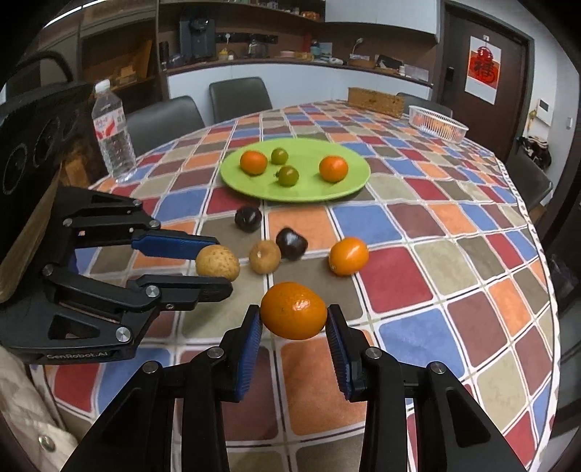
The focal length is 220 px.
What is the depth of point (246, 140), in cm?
44.4
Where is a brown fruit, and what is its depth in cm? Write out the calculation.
Location: (265, 254)
Opposite edges: (262, 241), (267, 273)
Size in the image = sqrt((267 - 262)^2 + (273 - 241)^2) = 32 px
Physical size ≈ 2.7 cm
Distance from the camera = focal length * physical size / size in the image = 220 * 2.7 / 32 = 18.6 cm
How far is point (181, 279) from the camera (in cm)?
10.5
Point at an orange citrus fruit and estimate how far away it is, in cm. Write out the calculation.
Location: (293, 312)
Opposite edges: (263, 297), (323, 326)
Size in the image = sqrt((323 - 263)^2 + (326 - 297)^2) = 67 px
Physical size ≈ 3.4 cm
Distance from the camera = focal length * physical size / size in the image = 220 * 3.4 / 67 = 11.2 cm
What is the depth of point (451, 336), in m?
0.145
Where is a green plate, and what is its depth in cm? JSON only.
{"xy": [305, 153], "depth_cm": 36.4}
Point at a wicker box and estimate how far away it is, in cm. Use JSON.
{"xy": [386, 104], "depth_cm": 75.4}
